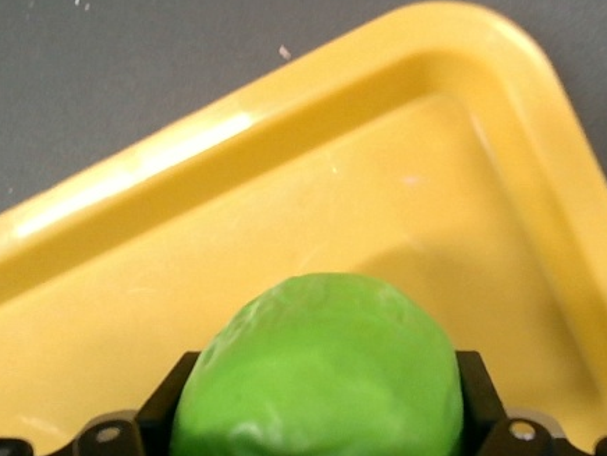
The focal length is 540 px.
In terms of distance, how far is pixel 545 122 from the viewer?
14.9cm

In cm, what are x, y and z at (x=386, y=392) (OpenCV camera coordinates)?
(1.6, 3.1, 10.2)

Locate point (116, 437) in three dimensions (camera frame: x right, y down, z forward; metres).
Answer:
(-0.039, 0.044, 0.121)

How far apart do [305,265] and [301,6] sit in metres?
0.093

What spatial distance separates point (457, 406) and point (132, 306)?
139 mm

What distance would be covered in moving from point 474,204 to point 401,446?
0.341 ft

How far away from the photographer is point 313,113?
0.559 feet

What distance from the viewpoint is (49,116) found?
0.698 feet

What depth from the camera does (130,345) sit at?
0.706ft

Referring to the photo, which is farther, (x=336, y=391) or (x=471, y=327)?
(x=471, y=327)

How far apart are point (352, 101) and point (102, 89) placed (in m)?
0.099

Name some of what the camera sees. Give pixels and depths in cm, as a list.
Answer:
- tray floor (366, 204): 19.0 cm
- apple (318, 405): 10.0 cm

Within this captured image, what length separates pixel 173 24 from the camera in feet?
0.651

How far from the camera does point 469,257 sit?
184 millimetres

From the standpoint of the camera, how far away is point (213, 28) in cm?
19.6

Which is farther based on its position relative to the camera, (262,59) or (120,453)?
(262,59)

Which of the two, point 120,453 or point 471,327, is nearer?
point 120,453

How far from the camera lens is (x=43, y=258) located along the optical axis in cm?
20.1
